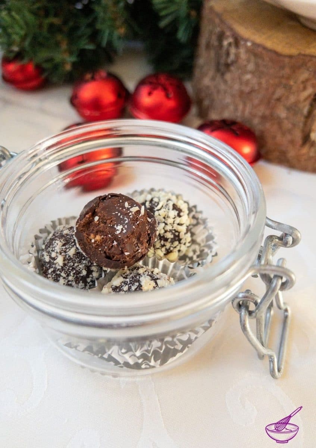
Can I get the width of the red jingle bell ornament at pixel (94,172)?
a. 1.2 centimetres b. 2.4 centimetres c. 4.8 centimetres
b
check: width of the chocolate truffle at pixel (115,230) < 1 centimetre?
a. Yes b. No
b
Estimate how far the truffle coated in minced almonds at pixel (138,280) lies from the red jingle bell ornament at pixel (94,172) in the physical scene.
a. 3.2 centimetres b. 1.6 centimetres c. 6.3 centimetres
c
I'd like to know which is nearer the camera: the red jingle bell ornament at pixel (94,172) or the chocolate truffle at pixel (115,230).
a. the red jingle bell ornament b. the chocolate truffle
b
